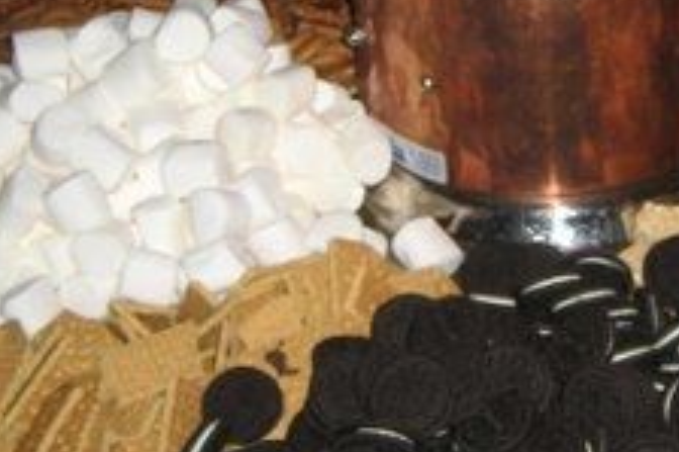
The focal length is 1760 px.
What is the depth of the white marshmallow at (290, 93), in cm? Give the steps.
Opposite edges: (255, 93), (315, 93)
Actual size ≈ 5.3 cm
Apparent size = 315 - 255 = 60 px
Distance = focal length × actual size / apparent size = 1760 × 5.3 / 60 = 155.5 cm
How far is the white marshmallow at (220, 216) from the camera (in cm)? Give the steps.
Opposite edges: (185, 215), (248, 215)
Actual size ≈ 5.3 cm
Apparent size = 248 - 185 = 63 px
Distance = focal length × actual size / apparent size = 1760 × 5.3 / 63 = 148.1 cm
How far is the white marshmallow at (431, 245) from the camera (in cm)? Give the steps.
Opposite edges: (390, 249), (461, 249)
Actual size ≈ 5.9 cm
Apparent size = 461 - 390 = 71 px
Distance = focal length × actual size / apparent size = 1760 × 5.9 / 71 = 146.3 cm
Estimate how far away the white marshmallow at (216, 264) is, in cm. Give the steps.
Opposite edges: (184, 265), (247, 265)
Actual size ≈ 5.2 cm
Apparent size = 247 - 184 = 63 px
Distance = focal length × actual size / apparent size = 1760 × 5.2 / 63 = 145.3 cm
